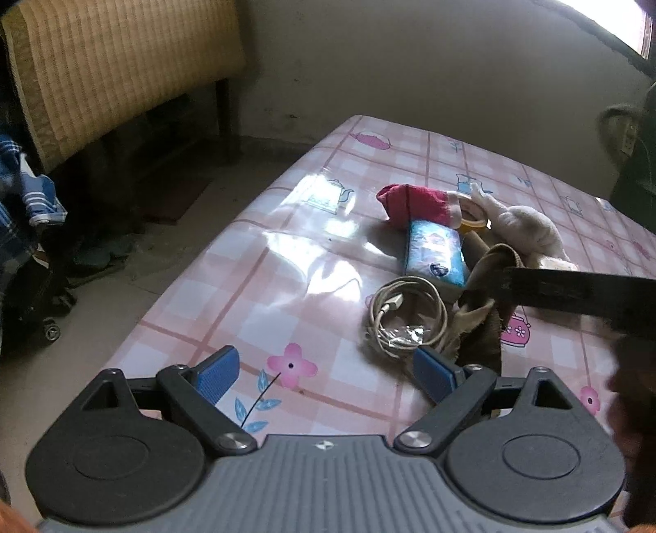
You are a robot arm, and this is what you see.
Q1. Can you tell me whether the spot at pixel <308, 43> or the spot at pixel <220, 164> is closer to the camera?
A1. the spot at pixel <308, 43>

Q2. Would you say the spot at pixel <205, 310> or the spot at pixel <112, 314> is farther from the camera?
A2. the spot at pixel <112, 314>

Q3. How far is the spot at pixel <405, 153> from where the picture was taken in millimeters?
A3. 471 mm

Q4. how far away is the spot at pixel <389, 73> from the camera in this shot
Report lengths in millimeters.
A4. 897 mm

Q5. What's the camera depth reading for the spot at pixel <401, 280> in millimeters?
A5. 256 mm

